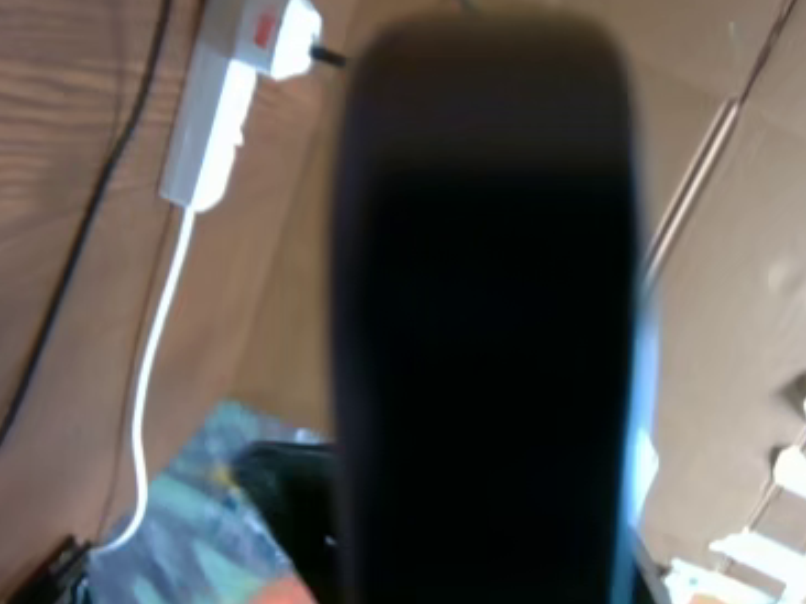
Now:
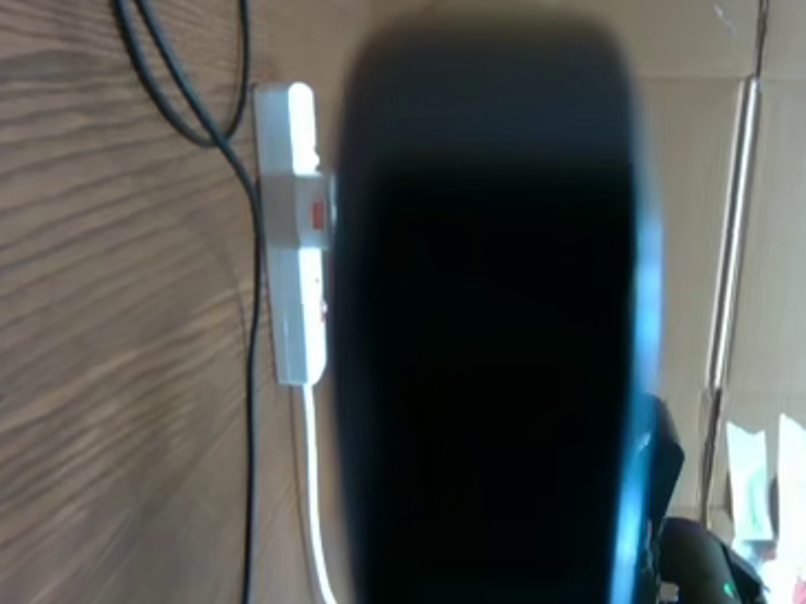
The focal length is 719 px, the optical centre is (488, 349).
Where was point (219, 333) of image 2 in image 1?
[106, 106]
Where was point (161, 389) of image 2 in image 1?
[14, 127]
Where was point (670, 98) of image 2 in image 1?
[655, 89]
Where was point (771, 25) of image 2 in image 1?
[771, 60]
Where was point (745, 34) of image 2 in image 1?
[745, 58]
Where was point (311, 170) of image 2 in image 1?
out of view
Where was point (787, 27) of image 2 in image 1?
[784, 69]
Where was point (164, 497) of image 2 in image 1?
out of view
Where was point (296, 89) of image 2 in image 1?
out of view
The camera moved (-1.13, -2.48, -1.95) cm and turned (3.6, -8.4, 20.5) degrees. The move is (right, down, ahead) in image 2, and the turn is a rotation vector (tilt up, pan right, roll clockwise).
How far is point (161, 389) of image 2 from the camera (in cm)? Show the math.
In image 1: (14, 127)
Lens distortion: small
With the camera's turn undone = (14, 127) rotated by (-3.6, 8.4, -20.5) degrees = (120, 336)
Parallax in y = 336 - 389 = -53 px
Pixels from centre = 336 - 349 = -13 px
Depth = (focal length * move down - pixels from centre * move ahead) / parallax = (719 * (-2.48) - (-13) * (-1.95)) / (-53) = (-1783.12 - 25.35) / (-53) = -1808.47 / (-53) = 34.1 cm
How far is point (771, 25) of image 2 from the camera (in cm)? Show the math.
In image 1: (771, 60)
Lens distortion: small
With the camera's turn undone = (771, 60) rotated by (-3.6, 8.4, -20.5) degrees = (770, -6)
Parallax in y = -6 - 25 = -31 px
Pixels from centre = -6 - 349 = -355 px
Depth = (focal length * move down - pixels from centre * move ahead) / parallax = (719 * (-2.48) - (-355) * (-1.95)) / (-31) = (-1783.12 - 692.25) / (-31) = -2475.37 / (-31) = 79.9 cm
